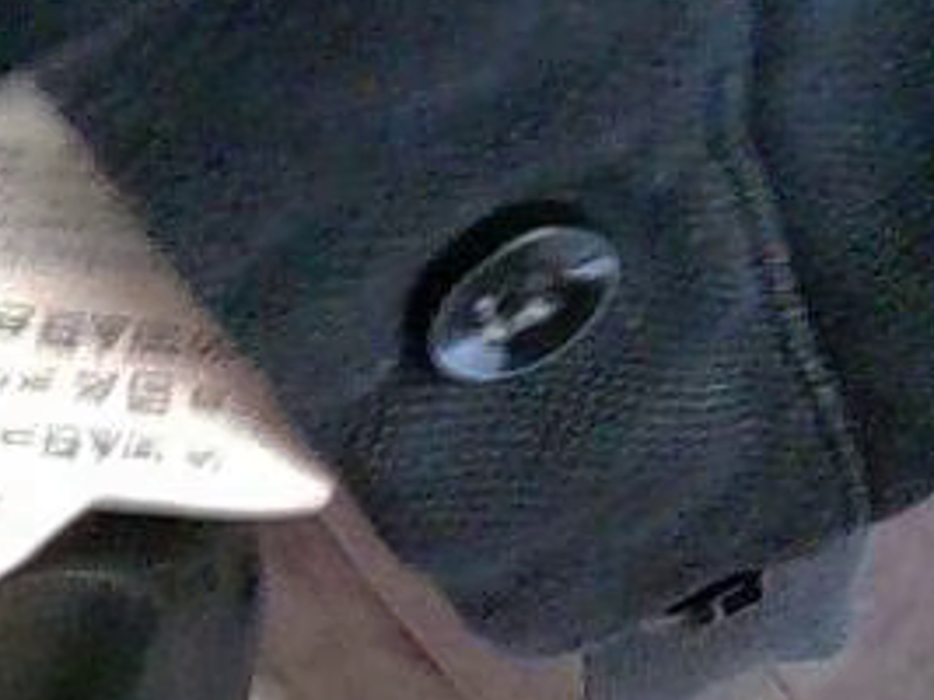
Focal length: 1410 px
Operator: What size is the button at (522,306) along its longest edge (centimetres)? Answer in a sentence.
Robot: The maximum extent of the button at (522,306) is roughly 1.2 centimeters.
